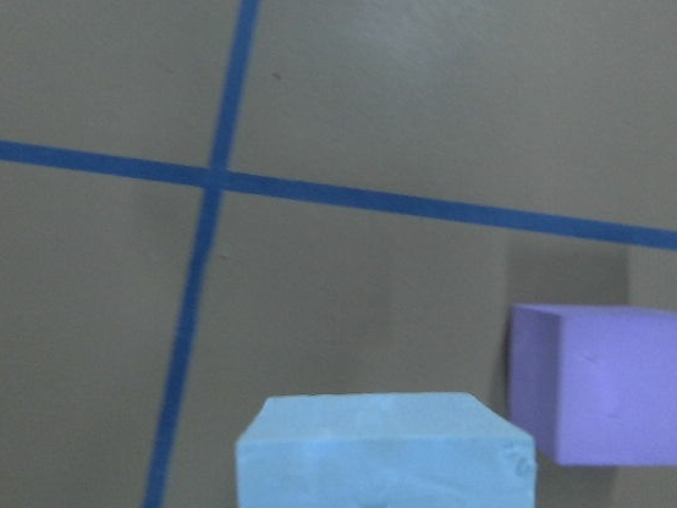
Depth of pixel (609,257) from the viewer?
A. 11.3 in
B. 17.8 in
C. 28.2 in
A

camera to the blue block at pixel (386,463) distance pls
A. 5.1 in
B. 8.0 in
A

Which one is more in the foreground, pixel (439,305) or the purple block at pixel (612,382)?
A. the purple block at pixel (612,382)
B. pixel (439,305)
A

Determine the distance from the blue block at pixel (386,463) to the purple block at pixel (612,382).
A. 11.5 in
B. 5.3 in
B

